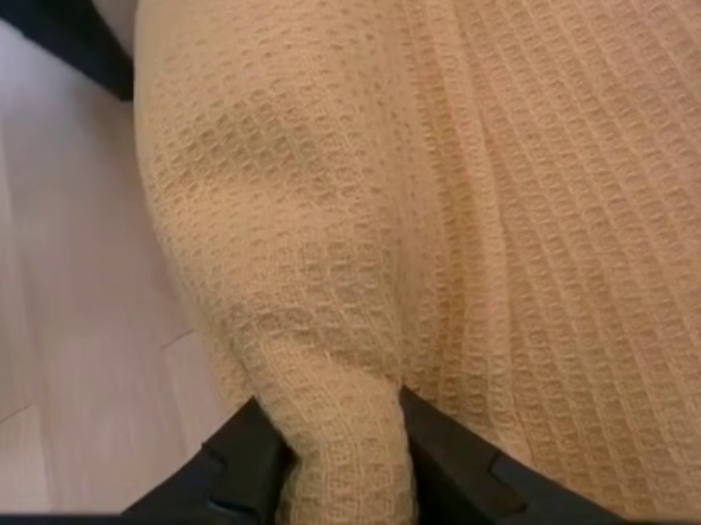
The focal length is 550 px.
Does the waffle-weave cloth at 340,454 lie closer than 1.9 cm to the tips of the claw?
No.
